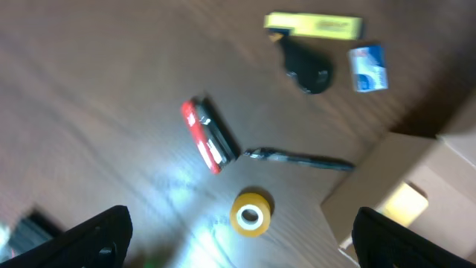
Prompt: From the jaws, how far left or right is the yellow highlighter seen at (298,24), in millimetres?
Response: Roughly 72 millimetres right for the yellow highlighter seen at (298,24).

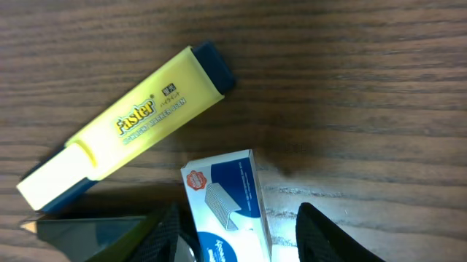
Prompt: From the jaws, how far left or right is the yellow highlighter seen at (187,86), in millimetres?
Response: Roughly 19 millimetres left for the yellow highlighter seen at (187,86).

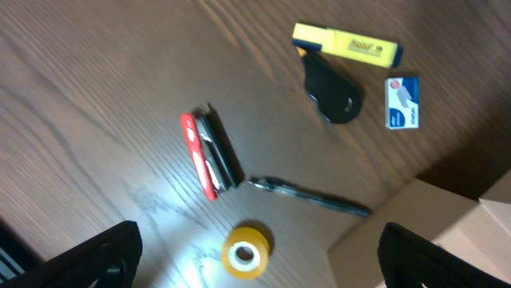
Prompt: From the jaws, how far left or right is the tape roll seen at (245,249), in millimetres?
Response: Roughly 15 millimetres left for the tape roll seen at (245,249).

